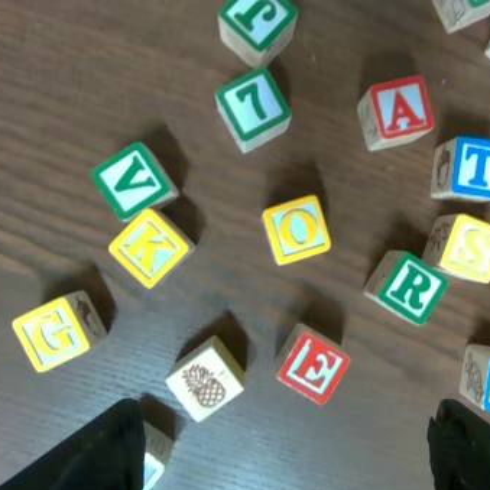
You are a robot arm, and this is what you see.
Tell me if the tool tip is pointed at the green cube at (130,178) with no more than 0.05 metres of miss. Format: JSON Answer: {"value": false}
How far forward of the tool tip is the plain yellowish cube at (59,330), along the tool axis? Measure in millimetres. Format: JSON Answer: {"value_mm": 124}
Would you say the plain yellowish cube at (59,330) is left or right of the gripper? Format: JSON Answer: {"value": "left"}
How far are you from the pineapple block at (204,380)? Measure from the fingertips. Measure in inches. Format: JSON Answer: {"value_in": 6.0}
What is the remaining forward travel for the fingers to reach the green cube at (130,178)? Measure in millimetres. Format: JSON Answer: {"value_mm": 158}
